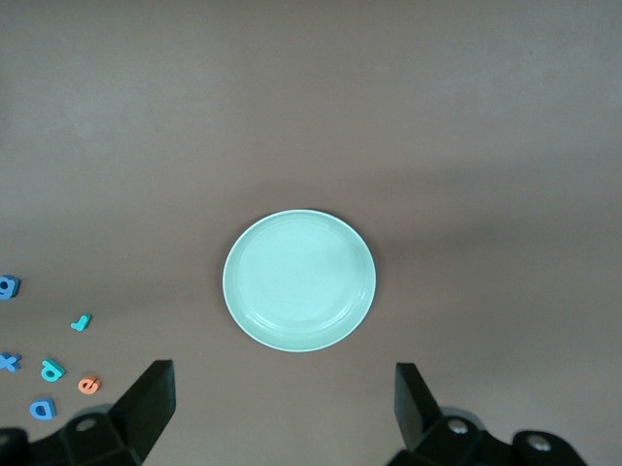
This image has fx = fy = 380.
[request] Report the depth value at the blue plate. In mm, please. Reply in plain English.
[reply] Roughly 506 mm.
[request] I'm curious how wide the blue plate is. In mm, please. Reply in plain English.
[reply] Something like 198 mm.
